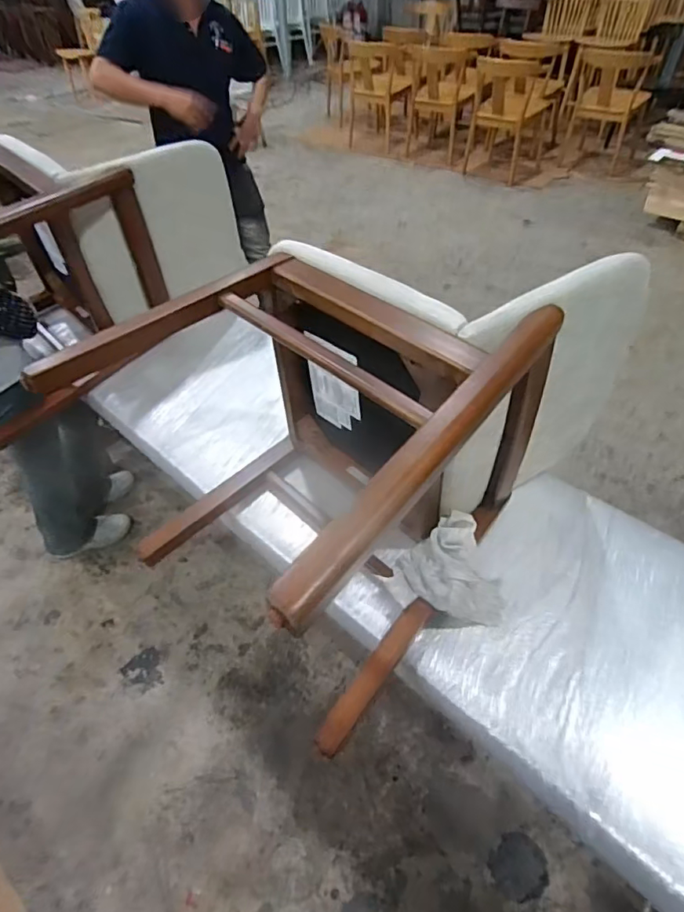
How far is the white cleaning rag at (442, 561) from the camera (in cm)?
88.1
